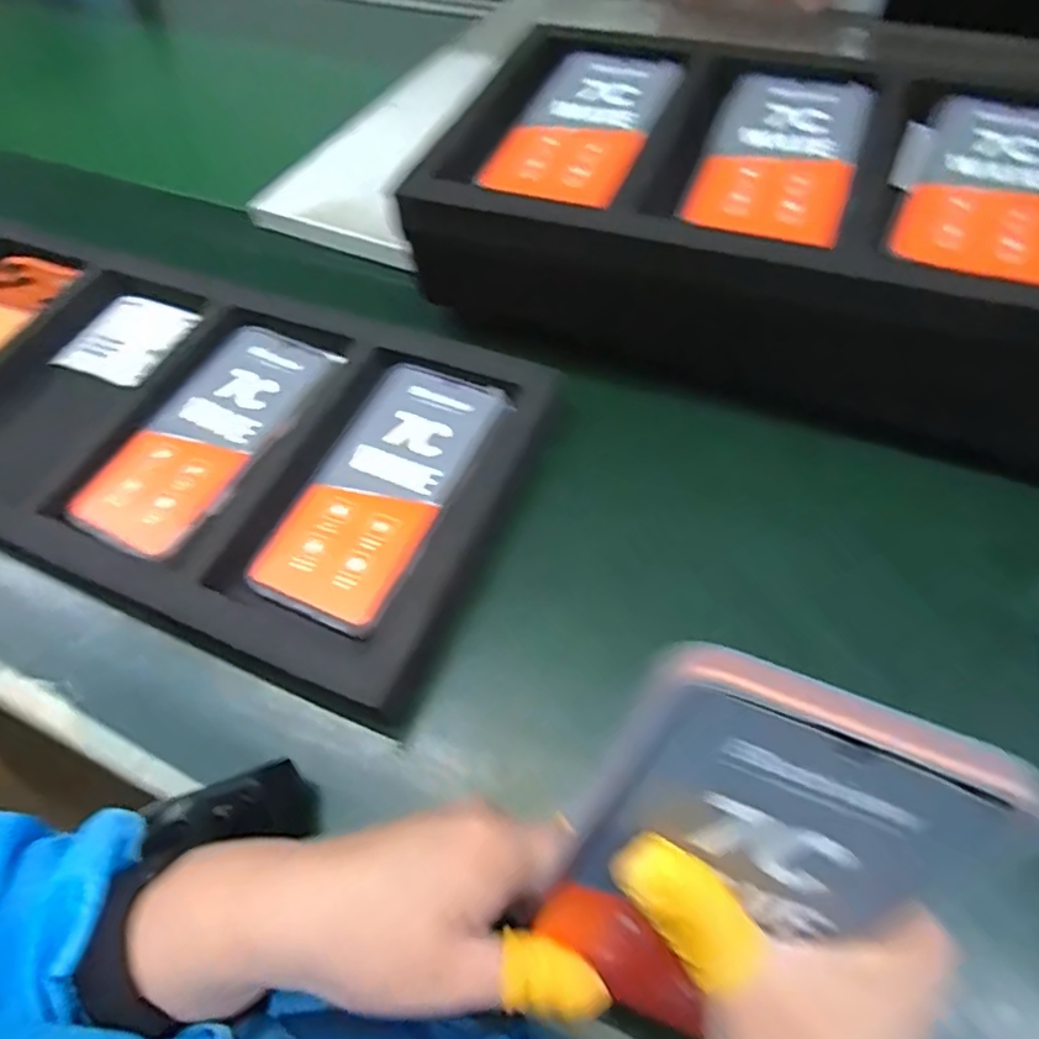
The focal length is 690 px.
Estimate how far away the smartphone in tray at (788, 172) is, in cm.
38.6
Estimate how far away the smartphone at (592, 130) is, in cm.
41.7
